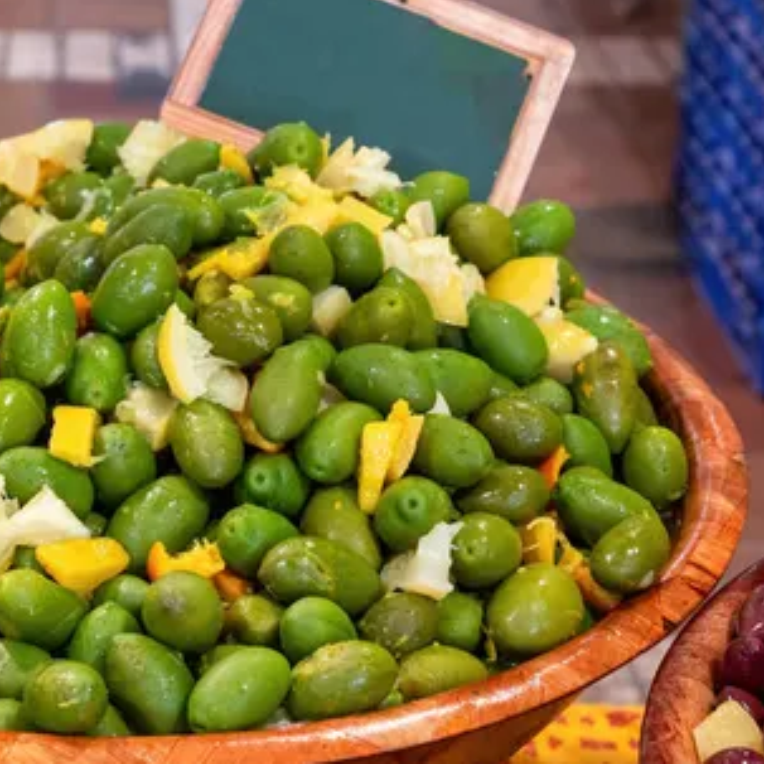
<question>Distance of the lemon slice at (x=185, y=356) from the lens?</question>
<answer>~69.9cm</answer>
